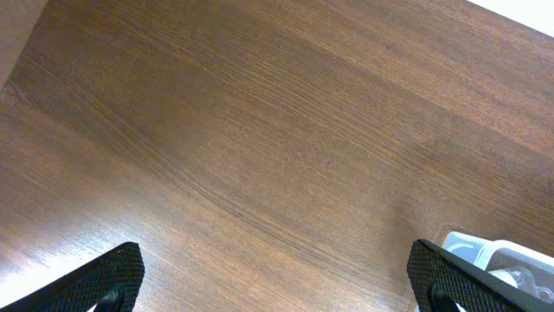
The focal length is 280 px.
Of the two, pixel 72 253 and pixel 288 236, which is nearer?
pixel 288 236

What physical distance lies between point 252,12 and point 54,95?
0.335 m

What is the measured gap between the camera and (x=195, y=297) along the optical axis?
400 millimetres

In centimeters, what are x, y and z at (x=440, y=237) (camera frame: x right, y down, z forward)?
(21.8, 10.9, 37.5)

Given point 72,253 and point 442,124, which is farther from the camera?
point 72,253

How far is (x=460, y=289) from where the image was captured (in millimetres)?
70

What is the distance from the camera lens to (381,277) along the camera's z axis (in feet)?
1.244

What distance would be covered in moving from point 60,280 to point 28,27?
0.559 metres

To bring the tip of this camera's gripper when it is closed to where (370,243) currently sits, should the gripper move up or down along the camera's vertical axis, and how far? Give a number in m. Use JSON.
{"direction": "down", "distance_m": 0.085}

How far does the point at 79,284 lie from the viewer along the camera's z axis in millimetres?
67

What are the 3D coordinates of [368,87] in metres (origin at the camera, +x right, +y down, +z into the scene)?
(0.126, -0.098, 0.394)

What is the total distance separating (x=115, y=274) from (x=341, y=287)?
361 millimetres

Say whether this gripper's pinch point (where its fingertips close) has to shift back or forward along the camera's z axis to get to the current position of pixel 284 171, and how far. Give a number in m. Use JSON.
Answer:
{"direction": "forward", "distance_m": 0.303}

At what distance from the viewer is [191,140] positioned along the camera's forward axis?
0.412 m

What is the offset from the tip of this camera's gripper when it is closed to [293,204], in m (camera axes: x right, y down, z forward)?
(0.023, 0.034, 0.299)

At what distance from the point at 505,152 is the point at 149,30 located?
54.0 cm

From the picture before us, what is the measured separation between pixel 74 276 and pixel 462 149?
1.423ft

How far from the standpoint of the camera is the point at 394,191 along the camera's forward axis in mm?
384

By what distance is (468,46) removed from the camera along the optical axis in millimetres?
385

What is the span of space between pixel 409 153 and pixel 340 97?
0.123m

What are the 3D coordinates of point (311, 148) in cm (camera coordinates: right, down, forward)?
(4.6, -1.2, 39.7)

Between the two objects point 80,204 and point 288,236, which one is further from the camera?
point 80,204

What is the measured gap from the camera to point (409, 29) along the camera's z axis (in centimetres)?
39.3

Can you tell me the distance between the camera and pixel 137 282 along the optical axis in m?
0.093

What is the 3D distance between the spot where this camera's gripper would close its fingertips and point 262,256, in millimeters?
318
